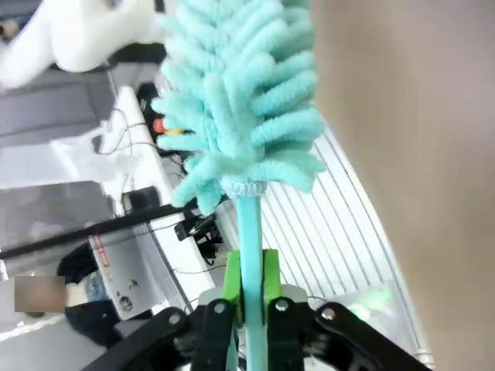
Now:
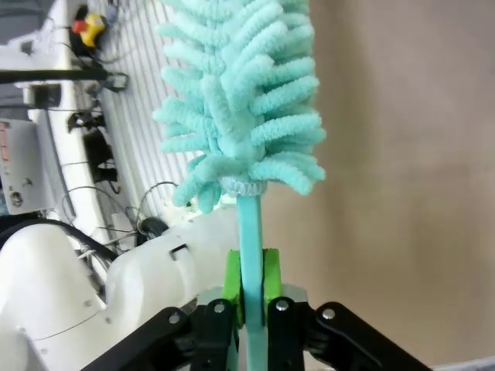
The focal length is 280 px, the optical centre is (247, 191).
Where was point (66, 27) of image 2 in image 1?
[144, 123]
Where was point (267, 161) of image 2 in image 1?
moved
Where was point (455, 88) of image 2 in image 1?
out of view
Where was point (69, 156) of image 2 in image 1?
[183, 262]
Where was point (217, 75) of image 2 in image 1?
moved
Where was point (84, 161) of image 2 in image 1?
[204, 269]
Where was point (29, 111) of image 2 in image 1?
[115, 206]
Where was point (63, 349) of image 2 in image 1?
out of view
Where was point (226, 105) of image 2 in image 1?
moved
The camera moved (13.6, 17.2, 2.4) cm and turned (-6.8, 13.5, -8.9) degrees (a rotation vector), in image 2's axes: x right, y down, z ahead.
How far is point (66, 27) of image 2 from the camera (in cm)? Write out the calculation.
Same point in image 1: (144, 123)
Lens distortion: too large to triangulate
Estimated depth ≈ 65.2 cm
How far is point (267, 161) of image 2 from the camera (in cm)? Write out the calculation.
Same point in image 1: it moved, so can't triangulate
Estimated depth ≈ 10.1 cm
